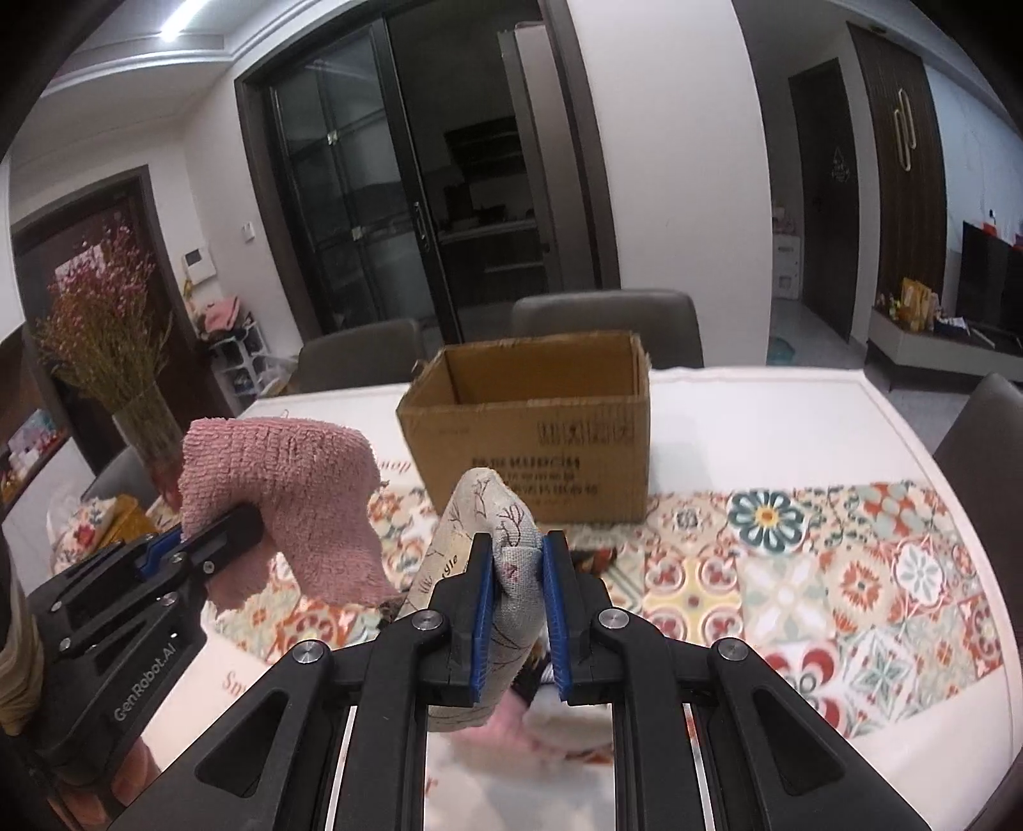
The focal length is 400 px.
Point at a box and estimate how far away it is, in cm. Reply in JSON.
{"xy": [555, 413], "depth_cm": 31.7}
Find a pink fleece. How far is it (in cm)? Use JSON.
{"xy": [311, 477], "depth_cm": 14.9}
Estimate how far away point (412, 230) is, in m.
1.45
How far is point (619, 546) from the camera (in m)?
0.37
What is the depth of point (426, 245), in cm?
144.9
